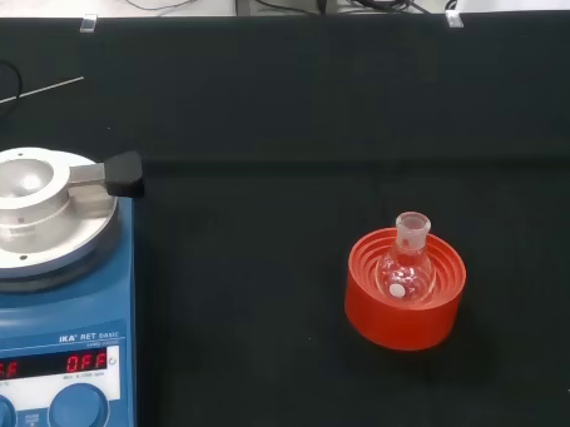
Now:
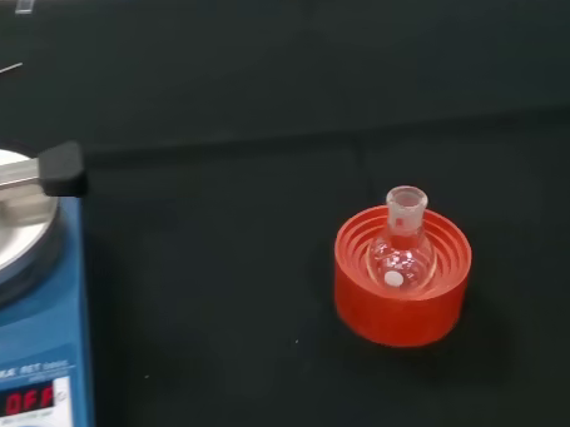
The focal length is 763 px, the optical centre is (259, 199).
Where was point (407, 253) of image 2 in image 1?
[410, 270]
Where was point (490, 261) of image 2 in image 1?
[483, 283]
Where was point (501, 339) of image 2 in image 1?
[486, 351]
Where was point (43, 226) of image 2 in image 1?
[105, 220]
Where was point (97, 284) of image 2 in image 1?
[141, 275]
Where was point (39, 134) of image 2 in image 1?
[97, 141]
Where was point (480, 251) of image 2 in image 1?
[475, 274]
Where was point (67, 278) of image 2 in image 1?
[121, 265]
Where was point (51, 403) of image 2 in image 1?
[104, 366]
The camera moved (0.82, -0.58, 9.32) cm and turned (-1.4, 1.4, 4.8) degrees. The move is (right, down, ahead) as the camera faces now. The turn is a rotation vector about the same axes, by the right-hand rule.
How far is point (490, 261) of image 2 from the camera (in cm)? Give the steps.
Same point in image 1: (483, 283)
Lens distortion: small
With the camera's turn undone = (483, 283) rotated by (1.4, -1.4, -4.8) degrees = (468, 246)
Disparity in x = 468 - 490 = -22 px
Pixels from centre = 468 - 259 = 209 px
Depth = (focal length * move right - pixels from centre * move ahead) / disparity = (763 * 0.82 - 209 * 9.32) / (-22) = (625.66 - 1947.88) / (-22) = -1322.22 / (-22) = 60.1 cm
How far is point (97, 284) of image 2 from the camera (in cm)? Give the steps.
Same point in image 1: (141, 275)
Lens distortion: small
With the camera's turn undone = (141, 275) rotated by (1.4, -1.4, -4.8) degrees = (128, 267)
Disparity in x = 128 - 97 = 31 px
Pixels from centre = 128 - 259 = -131 px
Depth = (focal length * move right - pixels from centre * move ahead) / disparity = (763 * 0.82 - (-131) * 9.32) / 31 = (625.66 - (-1220.92)) / 31 = 1846.58 / 31 = 59.6 cm
